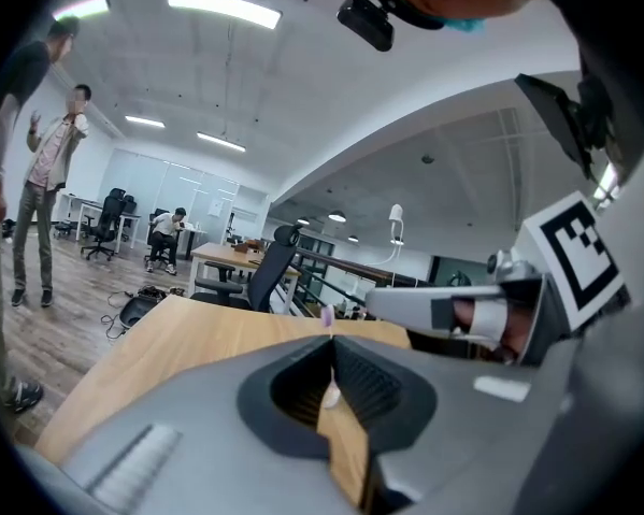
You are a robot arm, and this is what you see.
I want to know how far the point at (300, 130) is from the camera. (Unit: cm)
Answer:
The camera is 302.8 cm from the point at (300, 130).
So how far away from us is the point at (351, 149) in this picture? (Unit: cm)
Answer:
It's about 149.1 cm away.
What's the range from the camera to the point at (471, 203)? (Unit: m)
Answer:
Roughly 3.144 m from the viewpoint.
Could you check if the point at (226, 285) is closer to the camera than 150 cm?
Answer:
Yes
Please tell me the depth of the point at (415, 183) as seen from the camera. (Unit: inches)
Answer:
Somewhere near 133.1 in.
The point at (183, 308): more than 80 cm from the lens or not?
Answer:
No
